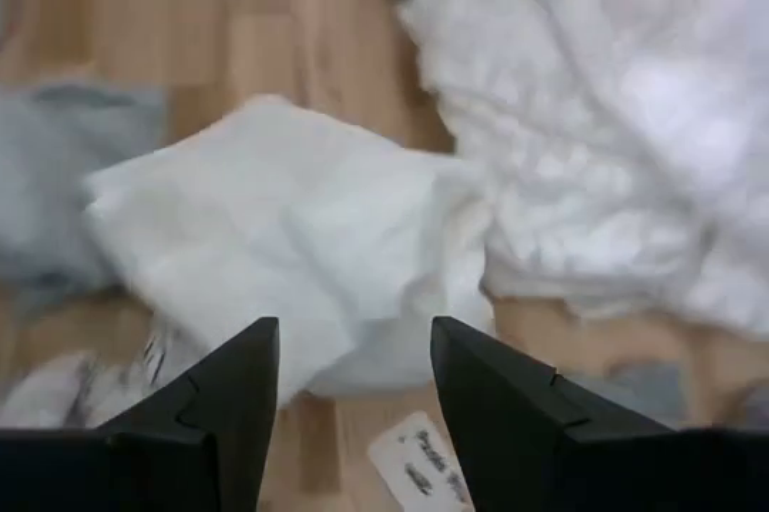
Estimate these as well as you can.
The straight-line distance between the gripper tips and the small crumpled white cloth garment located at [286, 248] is 118 millimeters.
